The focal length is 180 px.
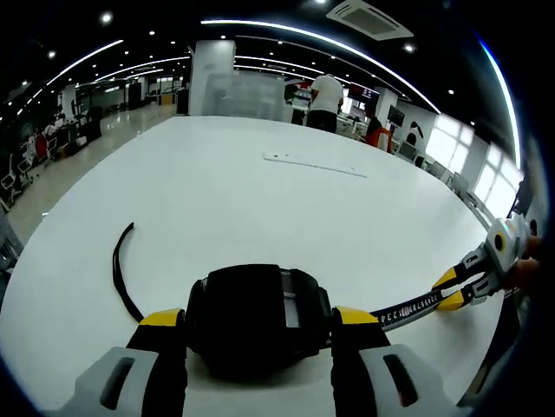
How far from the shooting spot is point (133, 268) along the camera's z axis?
0.149 m

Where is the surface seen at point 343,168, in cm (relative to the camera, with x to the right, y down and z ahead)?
(19.3, -12.9, 43.2)

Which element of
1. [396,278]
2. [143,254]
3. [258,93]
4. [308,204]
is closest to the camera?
[143,254]

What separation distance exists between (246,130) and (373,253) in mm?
540

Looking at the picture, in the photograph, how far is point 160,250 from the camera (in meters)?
0.173

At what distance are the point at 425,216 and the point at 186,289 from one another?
50.8 centimetres

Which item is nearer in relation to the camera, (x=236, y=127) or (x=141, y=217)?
(x=141, y=217)

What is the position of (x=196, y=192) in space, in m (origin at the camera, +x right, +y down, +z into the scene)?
(-0.110, -0.041, 0.261)

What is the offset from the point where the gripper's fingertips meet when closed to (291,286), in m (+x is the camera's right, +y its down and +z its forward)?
(0.007, -0.028, -0.036)

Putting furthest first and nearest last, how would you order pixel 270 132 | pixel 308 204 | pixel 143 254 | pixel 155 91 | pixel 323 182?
pixel 155 91 > pixel 270 132 > pixel 323 182 > pixel 308 204 > pixel 143 254

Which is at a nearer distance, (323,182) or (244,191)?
(244,191)

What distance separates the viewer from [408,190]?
435mm

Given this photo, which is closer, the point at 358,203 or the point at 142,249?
the point at 142,249

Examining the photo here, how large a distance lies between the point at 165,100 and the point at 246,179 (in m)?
5.835

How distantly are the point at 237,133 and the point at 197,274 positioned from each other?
49.6cm

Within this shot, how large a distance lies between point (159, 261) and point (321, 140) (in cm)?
66.2

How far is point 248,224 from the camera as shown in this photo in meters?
0.226

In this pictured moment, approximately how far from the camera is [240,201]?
260 millimetres

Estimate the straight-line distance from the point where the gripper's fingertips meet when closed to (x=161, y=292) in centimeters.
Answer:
10.5

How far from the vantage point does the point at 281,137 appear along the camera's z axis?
55.9 cm

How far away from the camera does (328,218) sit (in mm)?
260

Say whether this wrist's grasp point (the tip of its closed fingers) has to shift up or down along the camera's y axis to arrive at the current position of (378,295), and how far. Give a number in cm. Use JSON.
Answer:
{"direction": "down", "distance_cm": 2.7}

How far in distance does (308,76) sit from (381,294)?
21.044 feet

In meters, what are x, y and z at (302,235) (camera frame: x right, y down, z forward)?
(0.041, 0.020, 0.224)

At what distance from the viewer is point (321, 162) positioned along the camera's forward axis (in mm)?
430

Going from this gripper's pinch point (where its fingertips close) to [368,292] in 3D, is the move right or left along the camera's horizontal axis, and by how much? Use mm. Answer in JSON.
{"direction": "right", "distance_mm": 107}

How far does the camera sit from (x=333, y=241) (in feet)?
0.732
